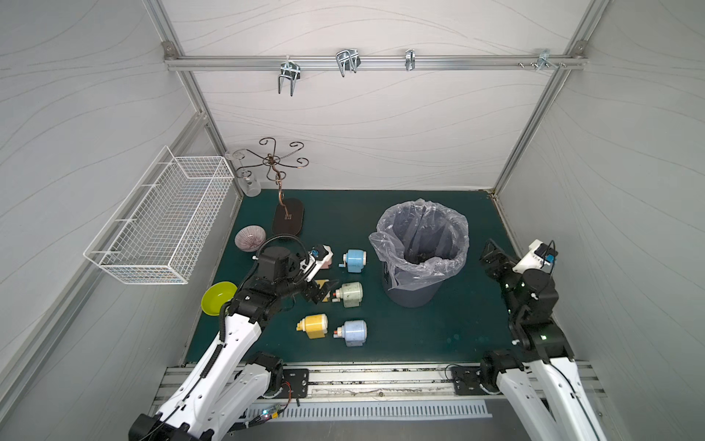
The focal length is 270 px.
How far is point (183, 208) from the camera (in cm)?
74.8
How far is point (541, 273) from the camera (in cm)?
54.4
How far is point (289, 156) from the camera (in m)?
0.903
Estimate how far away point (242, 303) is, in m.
0.537
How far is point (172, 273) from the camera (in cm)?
56.3
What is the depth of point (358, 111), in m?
0.978
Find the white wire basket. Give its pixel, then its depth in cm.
(158, 236), 69.4 cm
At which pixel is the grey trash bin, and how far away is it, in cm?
(417, 297), 89.8 cm
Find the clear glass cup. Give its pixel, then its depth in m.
(250, 186), 1.019 m
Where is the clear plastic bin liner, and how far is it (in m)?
(420, 241), 0.878 m
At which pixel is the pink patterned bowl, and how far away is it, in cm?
(248, 235), 104.3 cm
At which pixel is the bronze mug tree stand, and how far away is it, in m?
(288, 216), 1.114 m
